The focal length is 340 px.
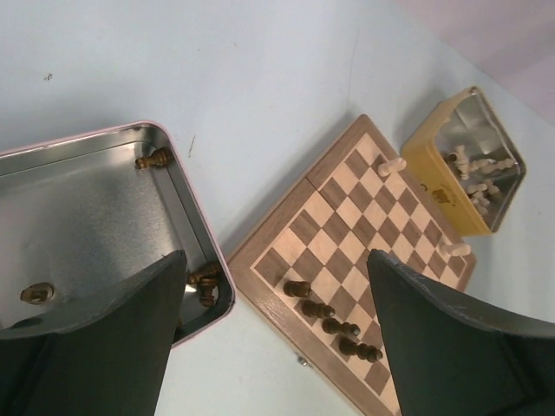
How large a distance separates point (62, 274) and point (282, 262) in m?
0.20

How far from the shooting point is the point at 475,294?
20.88 inches

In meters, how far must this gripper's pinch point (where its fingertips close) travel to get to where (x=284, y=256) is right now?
0.21

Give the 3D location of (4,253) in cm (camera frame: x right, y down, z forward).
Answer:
(-21.4, 3.3, 26.0)

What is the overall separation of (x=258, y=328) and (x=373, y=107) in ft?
1.14

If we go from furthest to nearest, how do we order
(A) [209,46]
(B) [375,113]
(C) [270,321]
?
(B) [375,113] → (A) [209,46] → (C) [270,321]

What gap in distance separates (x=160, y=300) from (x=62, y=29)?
0.32m

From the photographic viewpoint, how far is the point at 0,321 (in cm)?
25.2

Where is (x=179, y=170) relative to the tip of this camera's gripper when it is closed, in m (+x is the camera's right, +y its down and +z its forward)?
(-0.085, -0.053, 0.144)

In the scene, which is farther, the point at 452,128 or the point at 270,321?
the point at 452,128

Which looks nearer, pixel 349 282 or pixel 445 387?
pixel 445 387

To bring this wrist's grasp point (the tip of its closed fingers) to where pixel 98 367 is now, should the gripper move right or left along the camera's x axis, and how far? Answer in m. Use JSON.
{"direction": "left", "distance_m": 0.041}

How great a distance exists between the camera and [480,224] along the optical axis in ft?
1.58

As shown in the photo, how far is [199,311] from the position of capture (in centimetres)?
32.2

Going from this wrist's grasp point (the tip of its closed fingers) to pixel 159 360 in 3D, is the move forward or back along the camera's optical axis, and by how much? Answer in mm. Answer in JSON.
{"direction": "back", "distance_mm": 33}

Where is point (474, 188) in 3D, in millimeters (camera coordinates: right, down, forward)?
(322, -37, 558)

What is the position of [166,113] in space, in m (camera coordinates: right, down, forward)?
(-0.117, -0.099, 0.345)

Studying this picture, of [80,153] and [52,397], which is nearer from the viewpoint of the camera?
[52,397]

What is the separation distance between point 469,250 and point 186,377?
1.229ft

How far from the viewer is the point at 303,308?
35.4 centimetres

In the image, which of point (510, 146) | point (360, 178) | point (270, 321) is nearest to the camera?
point (270, 321)

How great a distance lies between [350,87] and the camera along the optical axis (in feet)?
1.57

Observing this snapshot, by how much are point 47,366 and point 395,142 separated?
20.02 inches

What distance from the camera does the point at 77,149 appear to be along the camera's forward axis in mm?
280

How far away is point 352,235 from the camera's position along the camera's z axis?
40.2cm

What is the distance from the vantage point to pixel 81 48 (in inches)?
12.44

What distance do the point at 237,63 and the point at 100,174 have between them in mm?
201
